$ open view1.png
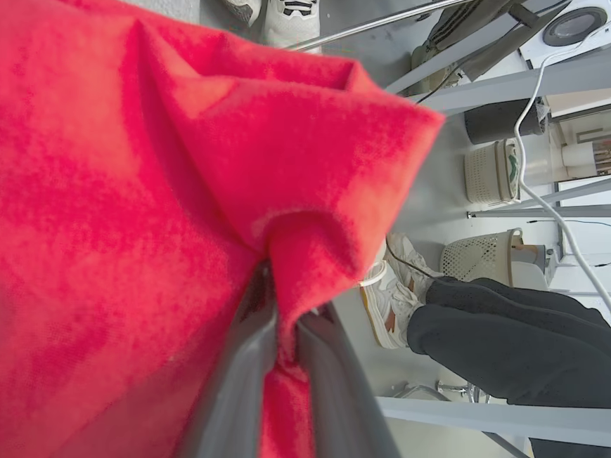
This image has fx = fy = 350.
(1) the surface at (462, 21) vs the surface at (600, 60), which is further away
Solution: The surface at (462, 21).
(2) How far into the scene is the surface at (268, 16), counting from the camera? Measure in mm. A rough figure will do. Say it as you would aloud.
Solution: Six hundred forty-six millimetres.
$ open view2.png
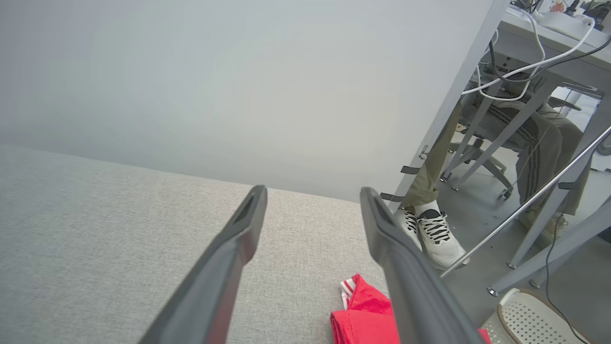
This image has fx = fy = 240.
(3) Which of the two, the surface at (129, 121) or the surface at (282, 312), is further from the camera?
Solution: The surface at (129, 121).
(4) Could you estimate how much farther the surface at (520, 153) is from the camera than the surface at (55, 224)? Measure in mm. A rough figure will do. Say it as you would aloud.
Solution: Eight hundred forty-six millimetres.
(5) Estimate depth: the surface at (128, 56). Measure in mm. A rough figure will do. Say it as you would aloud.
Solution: Four hundred ninety-one millimetres.
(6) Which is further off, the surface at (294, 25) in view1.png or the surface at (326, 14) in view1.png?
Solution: The surface at (326, 14) in view1.png.
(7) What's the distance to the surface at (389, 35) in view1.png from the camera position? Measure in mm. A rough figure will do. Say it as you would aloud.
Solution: One thousand two hundred seventy-nine millimetres.
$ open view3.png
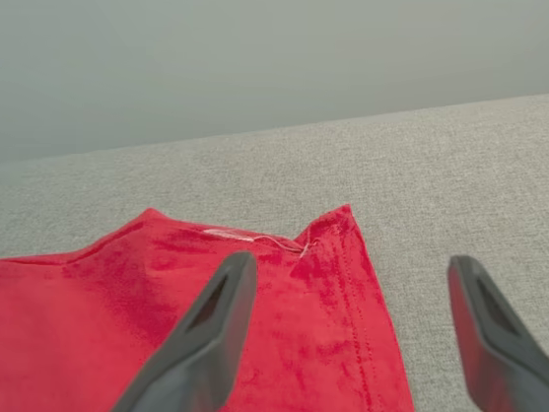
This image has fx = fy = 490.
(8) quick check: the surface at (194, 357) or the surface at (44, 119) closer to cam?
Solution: The surface at (194, 357).
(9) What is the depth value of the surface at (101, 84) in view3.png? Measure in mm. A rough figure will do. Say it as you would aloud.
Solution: Six hundred forty-seven millimetres.
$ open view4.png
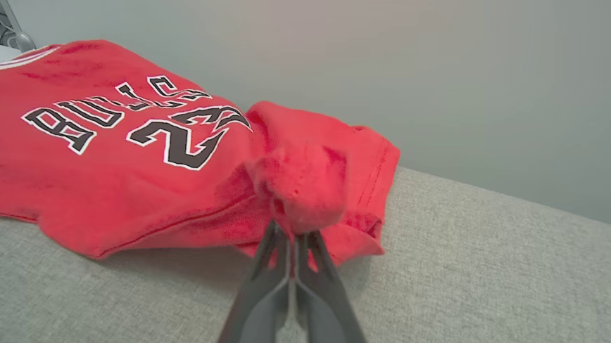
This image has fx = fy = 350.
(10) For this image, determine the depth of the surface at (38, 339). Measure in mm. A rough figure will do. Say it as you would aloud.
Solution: One hundred thirty-five millimetres.
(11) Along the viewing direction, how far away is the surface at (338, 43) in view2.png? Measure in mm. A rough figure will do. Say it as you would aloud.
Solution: Four hundred fifty-one millimetres.
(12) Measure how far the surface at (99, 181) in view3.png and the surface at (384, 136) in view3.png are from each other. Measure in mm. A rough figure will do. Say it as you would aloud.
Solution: Two hundred eighteen millimetres.
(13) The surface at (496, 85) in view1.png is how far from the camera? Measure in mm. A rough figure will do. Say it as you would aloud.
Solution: Five hundred eighty-five millimetres.
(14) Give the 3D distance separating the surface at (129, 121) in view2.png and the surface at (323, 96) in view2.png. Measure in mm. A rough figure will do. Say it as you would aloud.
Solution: Four hundred eighty-two millimetres.
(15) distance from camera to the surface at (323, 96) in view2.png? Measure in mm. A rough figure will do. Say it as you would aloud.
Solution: Five hundred seven millimetres.
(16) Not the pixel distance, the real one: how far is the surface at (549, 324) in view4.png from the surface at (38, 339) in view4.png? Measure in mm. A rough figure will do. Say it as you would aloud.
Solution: Two hundred forty-one millimetres.
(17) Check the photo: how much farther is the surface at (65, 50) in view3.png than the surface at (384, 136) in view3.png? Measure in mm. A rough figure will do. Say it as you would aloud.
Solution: Two hundred fifty-eight millimetres.
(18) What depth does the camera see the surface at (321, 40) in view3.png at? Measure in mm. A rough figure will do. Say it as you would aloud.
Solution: Five hundred sixty-four millimetres.
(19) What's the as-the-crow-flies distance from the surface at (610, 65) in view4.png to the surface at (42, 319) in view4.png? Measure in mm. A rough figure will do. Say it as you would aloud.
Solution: Four hundred fifty-four millimetres.
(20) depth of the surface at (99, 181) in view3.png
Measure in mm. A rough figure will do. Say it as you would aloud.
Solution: Three hundred eighty millimetres.
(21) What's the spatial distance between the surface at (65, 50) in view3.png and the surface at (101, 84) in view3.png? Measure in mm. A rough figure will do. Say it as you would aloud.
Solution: Fifty-four millimetres.
